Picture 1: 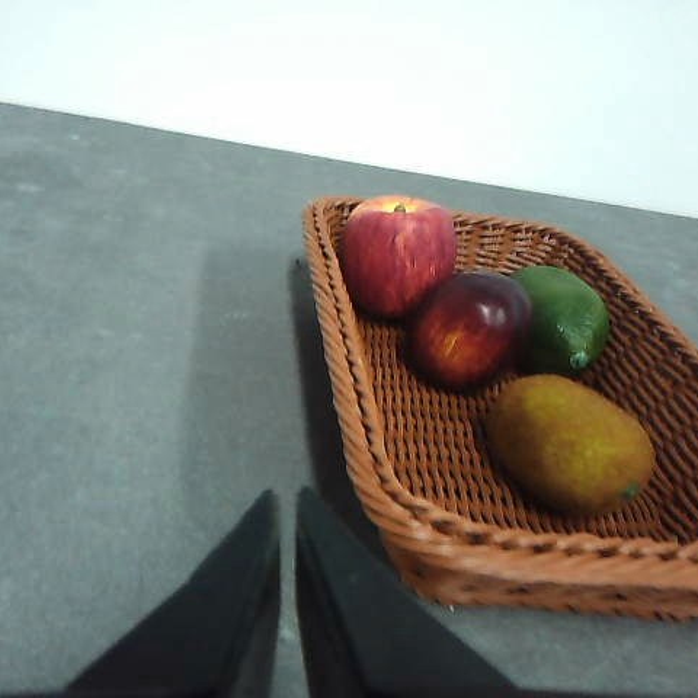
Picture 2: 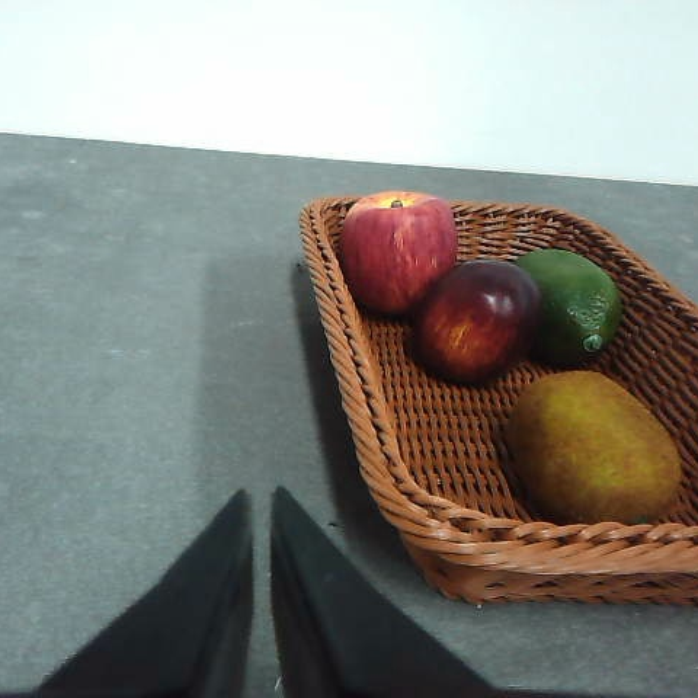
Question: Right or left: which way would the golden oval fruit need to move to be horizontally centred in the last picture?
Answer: Left

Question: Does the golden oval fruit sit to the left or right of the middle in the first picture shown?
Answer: Right

